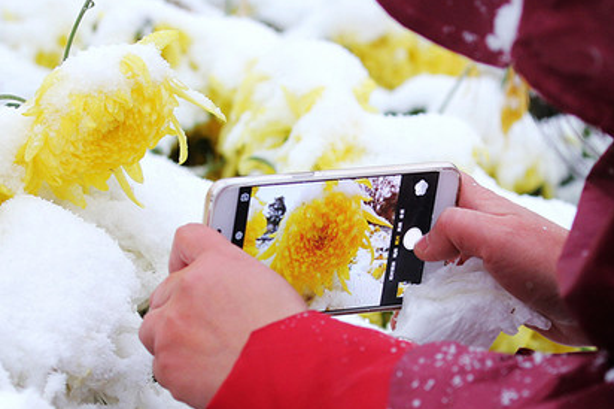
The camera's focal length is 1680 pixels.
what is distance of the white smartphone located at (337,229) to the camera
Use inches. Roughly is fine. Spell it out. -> forty-three inches
